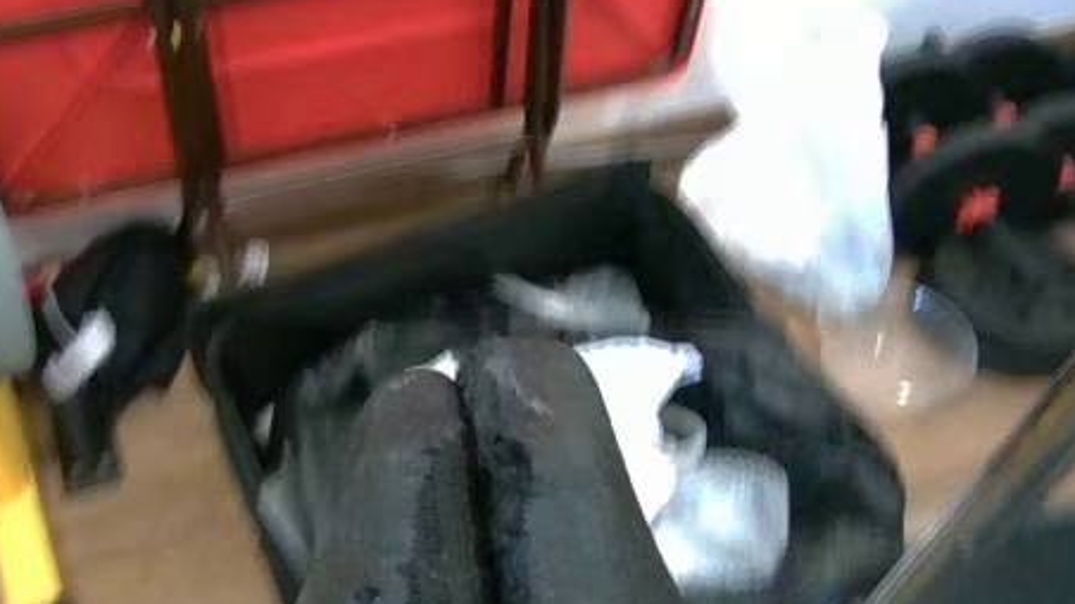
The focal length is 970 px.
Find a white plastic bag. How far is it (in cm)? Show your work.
Pixel: (786, 189)
Edge pixels: (700, 151), (885, 151)
Size in the image = 885 - 700 = 185 px
Physical size ≈ 19.7 cm
Depth = focal length · physical size / size in the image = 970 · 19.7 / 185 = 103.3 cm
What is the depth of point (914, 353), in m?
1.076
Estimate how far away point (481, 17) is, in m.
1.014
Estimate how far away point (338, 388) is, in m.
0.812
